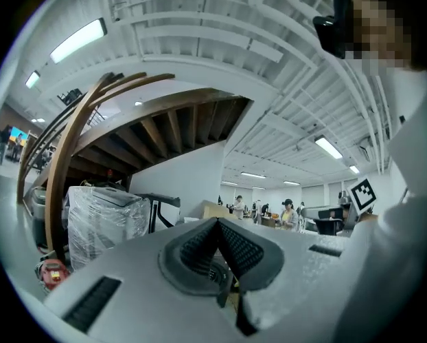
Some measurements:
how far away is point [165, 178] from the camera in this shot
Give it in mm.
1891 millimeters
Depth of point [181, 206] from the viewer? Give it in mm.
1904 millimeters
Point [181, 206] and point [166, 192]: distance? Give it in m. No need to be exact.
0.38 meters
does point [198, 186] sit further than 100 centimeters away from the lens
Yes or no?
yes
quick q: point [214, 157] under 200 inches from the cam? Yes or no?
yes
